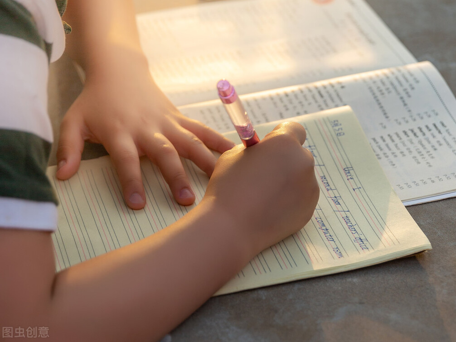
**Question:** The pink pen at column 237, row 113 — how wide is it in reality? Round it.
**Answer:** around 1 cm

